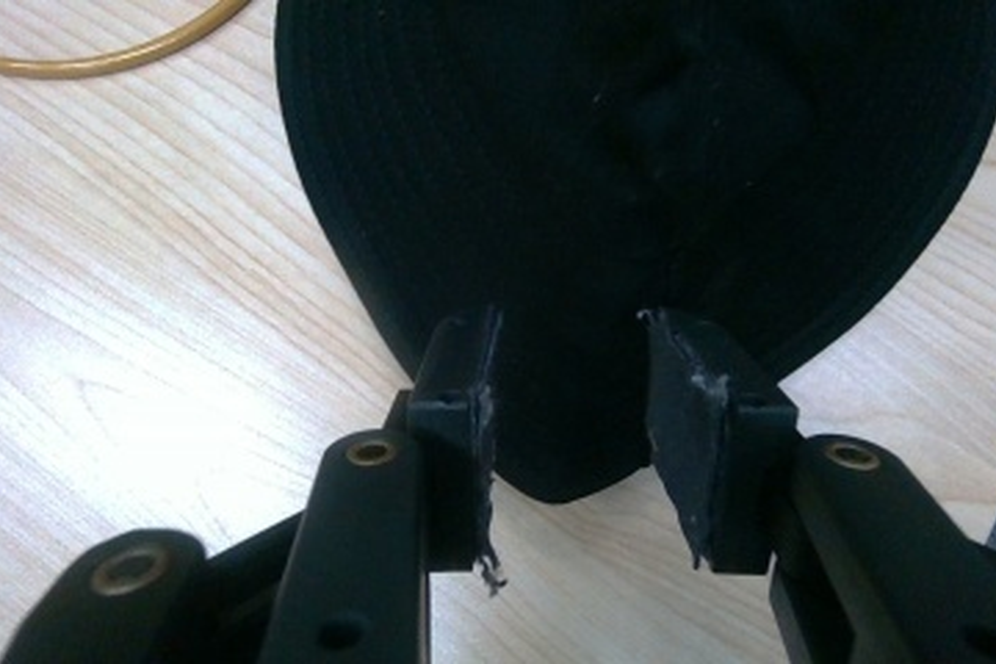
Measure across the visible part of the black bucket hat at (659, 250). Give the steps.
Actual size ≈ 18.1 cm
Edge pixels: (336, 250), (919, 250)
Size in pixels = 919 − 336 = 583 px
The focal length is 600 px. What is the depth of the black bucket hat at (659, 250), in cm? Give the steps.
Distance from the camera = focal length × actual size / size in pixels = 600 × 18.1 / 583 = 18.6 cm
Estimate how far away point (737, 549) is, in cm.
8.1
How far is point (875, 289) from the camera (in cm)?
18.2
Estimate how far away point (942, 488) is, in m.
0.175
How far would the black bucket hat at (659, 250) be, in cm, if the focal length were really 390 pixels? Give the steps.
Distance from the camera = focal length × actual size / size in pixels = 390 × 18.1 / 583 = 12.1 cm
